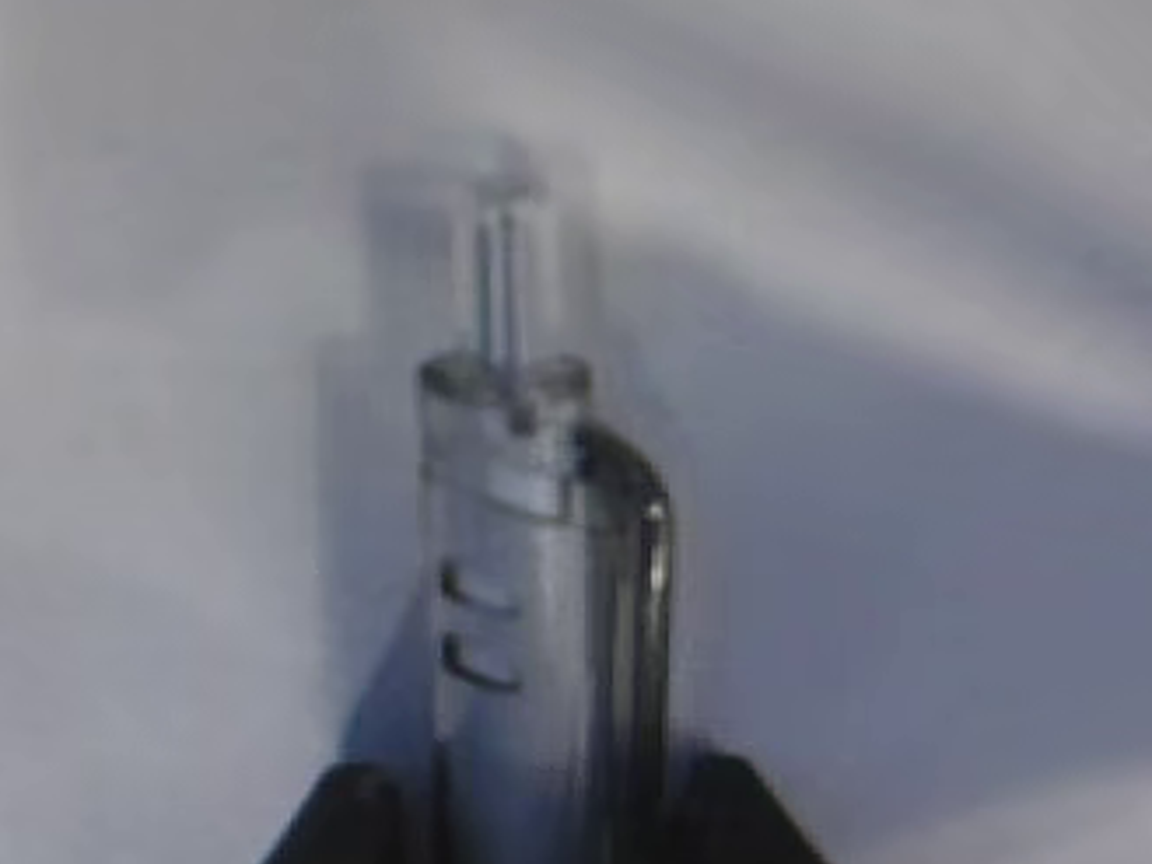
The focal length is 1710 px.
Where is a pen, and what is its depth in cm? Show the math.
Location: (547, 519)
Edge pixels: (434, 762), (662, 755)
Apparent span = √((662 − 434)² + (762 − 755)²) = 228 px
Physical span ≈ 1.5 cm
Distance from the camera = focal length × physical span / apparent span = 1710 × 1.5 / 228 = 11.2 cm
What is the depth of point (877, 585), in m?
0.112
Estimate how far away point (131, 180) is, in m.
0.107
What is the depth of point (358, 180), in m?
0.106
